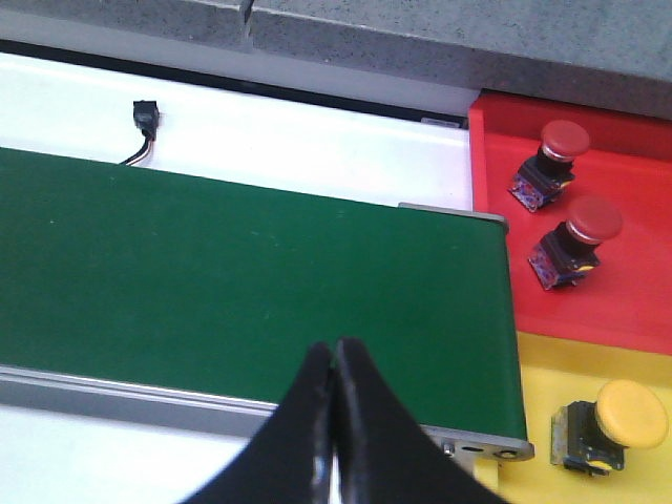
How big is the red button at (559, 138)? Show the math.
True span: about 3.7 cm
Edges: (542, 138), (589, 138)
Span in the image = 589 - 542 = 47 px
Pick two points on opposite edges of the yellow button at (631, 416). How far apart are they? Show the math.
True span: about 3.6 cm
Edges: (629, 446), (635, 383)
Span in the image = sqrt((635 - 629)^2 + (446 - 383)^2) = 63 px
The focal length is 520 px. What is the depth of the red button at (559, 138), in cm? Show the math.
Depth = focal length * true span / span in the image = 520 * 3.7 / 47 = 40.9 cm
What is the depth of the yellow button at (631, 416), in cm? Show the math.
Depth = focal length * true span / span in the image = 520 * 3.6 / 63 = 29.7 cm
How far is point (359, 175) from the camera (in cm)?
47.0
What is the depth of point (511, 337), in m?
0.313
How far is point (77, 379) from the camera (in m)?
0.274
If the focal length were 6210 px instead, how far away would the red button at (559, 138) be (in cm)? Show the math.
Depth = focal length * true span / span in the image = 6210 * 3.7 / 47 = 488.9 cm
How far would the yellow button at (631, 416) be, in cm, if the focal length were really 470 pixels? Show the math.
Depth = focal length * true span / span in the image = 470 * 3.6 / 63 = 26.9 cm
